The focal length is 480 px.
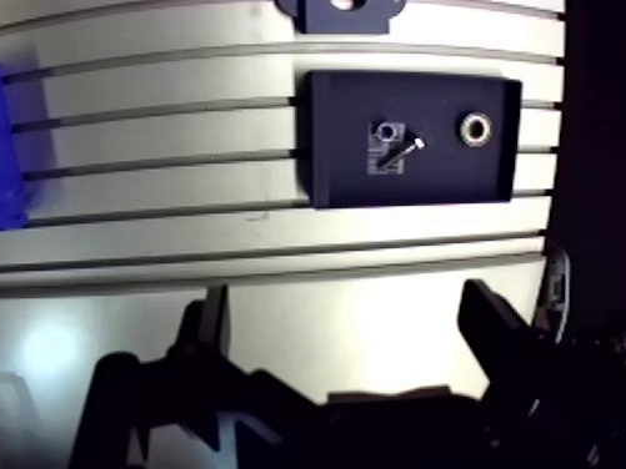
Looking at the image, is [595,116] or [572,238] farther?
[572,238]

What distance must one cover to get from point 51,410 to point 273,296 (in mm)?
324

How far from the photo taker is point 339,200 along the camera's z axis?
0.462 metres

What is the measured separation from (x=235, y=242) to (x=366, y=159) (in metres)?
0.152

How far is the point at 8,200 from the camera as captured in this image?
0.372 metres

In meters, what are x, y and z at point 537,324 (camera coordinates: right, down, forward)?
(0.296, 0.116, 0.570)

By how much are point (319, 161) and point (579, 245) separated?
165.4 centimetres

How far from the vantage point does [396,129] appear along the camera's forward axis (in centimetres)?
44.6

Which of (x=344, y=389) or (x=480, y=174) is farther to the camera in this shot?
(x=344, y=389)

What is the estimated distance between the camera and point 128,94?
1.309 ft

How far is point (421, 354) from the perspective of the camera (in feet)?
1.826

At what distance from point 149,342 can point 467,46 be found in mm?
453

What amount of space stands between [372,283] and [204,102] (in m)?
0.253

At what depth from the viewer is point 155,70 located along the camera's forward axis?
0.395 meters

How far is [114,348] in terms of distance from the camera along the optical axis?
484mm

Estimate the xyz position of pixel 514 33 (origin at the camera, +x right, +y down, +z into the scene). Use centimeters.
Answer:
(21.0, -20.5, 43.0)

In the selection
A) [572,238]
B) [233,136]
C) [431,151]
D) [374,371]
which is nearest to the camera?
[233,136]

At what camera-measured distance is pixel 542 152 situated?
19.35 inches

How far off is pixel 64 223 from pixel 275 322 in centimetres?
24.5

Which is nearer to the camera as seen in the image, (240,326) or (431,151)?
(431,151)

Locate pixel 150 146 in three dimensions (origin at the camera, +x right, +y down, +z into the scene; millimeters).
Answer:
(-149, -82, 421)

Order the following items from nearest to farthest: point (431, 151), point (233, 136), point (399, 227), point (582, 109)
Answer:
point (233, 136)
point (431, 151)
point (399, 227)
point (582, 109)

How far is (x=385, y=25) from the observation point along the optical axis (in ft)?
1.276
